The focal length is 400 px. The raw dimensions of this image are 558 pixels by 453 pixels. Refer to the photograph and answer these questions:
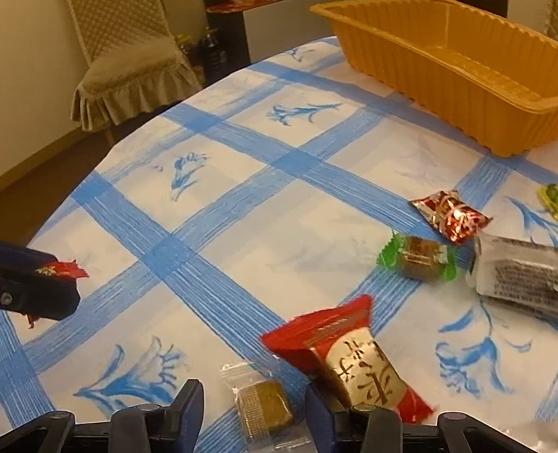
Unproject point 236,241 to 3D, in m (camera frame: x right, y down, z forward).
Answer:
(-0.023, 0.008, 0.227)

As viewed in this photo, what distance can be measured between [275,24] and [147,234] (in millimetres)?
2169

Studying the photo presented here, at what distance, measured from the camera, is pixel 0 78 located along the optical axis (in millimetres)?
1516

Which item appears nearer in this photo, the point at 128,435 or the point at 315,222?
the point at 128,435

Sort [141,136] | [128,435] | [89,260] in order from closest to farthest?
[128,435] → [89,260] → [141,136]

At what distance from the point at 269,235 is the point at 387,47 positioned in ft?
0.723

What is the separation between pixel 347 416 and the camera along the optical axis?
0.292ft

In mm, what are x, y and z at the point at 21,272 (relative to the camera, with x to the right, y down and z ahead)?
(-99, 14, 136)

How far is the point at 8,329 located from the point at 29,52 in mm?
1924

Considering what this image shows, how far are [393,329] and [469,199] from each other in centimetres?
11.1

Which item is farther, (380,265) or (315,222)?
(315,222)

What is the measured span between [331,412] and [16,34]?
207.1cm

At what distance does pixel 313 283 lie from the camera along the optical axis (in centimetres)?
20.0

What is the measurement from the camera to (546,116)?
0.254 meters

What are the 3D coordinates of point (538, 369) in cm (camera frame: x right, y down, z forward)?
(12.0, 6.0, 15.2)

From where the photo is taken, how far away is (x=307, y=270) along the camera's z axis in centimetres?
20.7

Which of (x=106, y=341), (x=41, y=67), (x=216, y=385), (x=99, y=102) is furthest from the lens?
(x=41, y=67)

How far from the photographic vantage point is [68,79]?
5.827ft

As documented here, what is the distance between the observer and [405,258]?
0.193 metres

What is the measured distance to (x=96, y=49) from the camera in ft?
5.576

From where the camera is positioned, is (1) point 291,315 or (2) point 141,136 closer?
(1) point 291,315

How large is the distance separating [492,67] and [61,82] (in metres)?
1.957

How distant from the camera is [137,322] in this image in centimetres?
19.2
